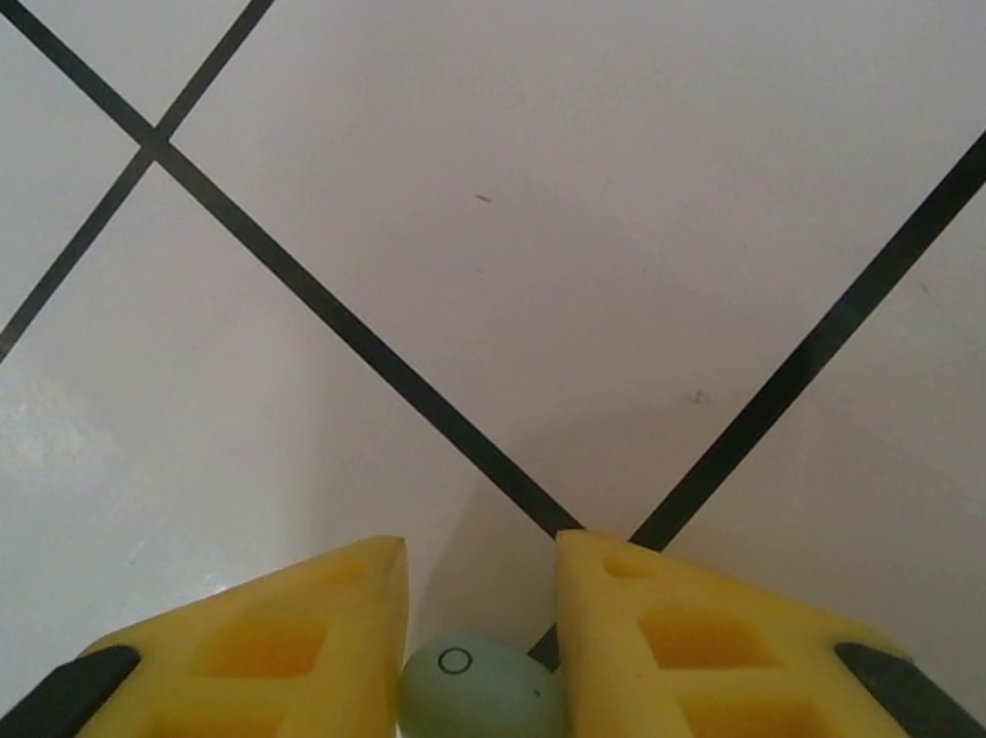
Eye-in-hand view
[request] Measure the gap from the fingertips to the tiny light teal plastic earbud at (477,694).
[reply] 0.6 inches.
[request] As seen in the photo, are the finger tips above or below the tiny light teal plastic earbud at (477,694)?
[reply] Above.
